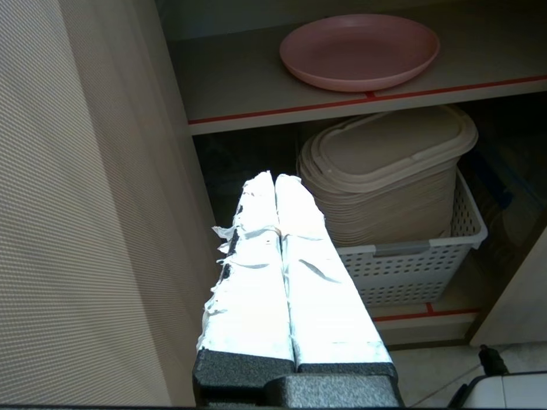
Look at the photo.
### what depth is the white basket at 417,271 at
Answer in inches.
25.0 inches

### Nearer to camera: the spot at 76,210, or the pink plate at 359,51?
The spot at 76,210

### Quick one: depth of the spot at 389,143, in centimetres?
54.5 centimetres

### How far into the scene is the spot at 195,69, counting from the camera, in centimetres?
55.1 centimetres

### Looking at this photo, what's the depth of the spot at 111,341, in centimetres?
21.9 centimetres

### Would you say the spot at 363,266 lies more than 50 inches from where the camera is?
No

